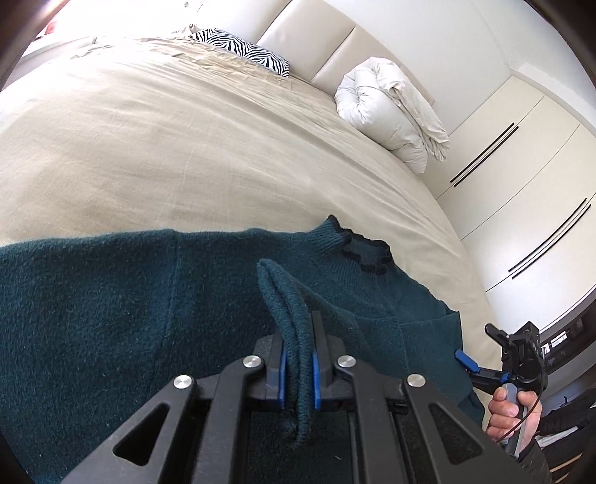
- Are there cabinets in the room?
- Yes, there are pale cabinets with dark handles on the right.
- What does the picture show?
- A gripper holds a fold of a dark teal sweater lying on a bed with a beige sheet, while a hand holds another gripper at the right.
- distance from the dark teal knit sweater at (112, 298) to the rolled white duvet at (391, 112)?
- 1.164 m.
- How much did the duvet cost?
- The photo can't show what the duvet cost.
